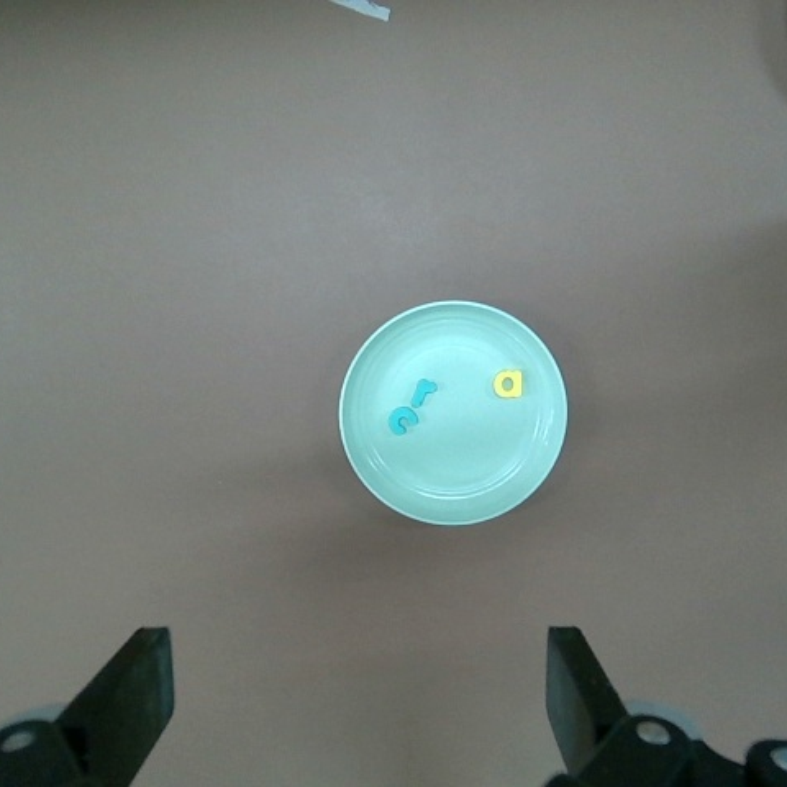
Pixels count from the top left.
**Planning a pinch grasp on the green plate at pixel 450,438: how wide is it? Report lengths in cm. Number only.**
19.6

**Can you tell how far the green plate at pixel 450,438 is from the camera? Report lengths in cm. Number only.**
57.3

